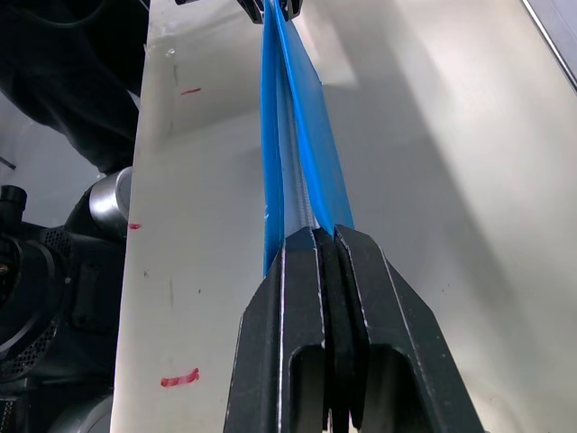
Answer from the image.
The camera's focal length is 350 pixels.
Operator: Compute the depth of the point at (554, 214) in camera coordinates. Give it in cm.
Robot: 15.2 cm
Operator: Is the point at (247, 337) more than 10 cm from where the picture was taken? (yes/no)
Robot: no
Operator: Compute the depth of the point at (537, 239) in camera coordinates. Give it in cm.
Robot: 14.9 cm
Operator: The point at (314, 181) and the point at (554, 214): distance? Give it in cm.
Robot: 12.0 cm
